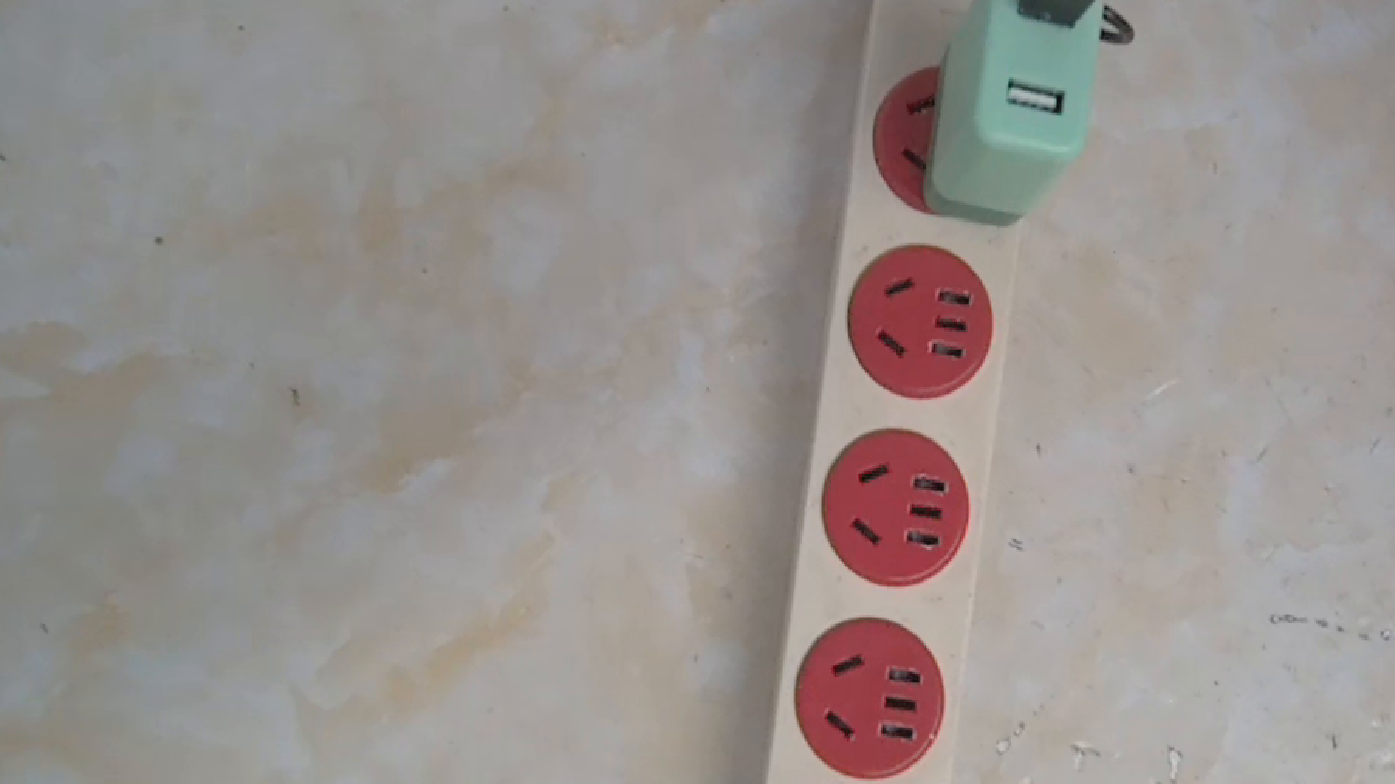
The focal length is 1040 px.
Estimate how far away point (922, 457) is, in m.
0.258
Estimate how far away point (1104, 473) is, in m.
0.290
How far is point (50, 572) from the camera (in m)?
0.277
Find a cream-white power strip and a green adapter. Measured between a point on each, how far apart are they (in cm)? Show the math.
Cream-white power strip: pixel (883, 547), depth ≈ 25.7 cm
Green adapter: pixel (1007, 121), depth ≈ 21.7 cm
Difference in the image plane ≈ 8.8 cm
Depth difference = 25.7 − 21.7 = 4.0 cm
Distance = √(difference in the image plane² + depth difference²) = √(8.8² + 4.0²) = 9.7 cm
